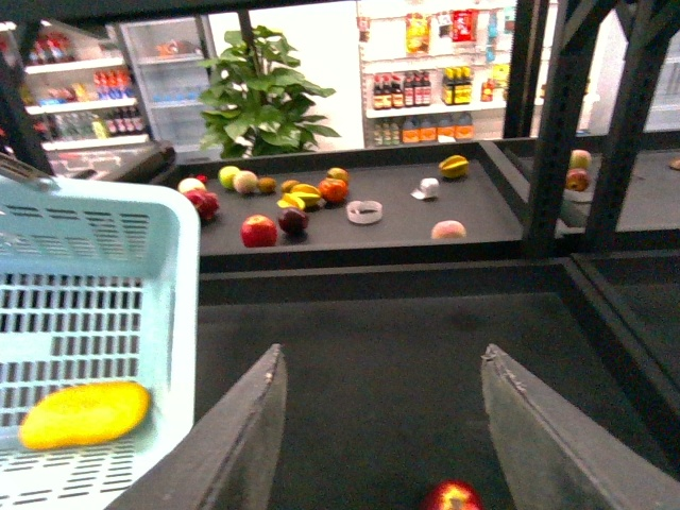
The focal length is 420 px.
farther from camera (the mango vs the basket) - the basket
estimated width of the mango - 6.4 centimeters
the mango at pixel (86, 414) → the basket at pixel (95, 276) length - 16.9 centimeters
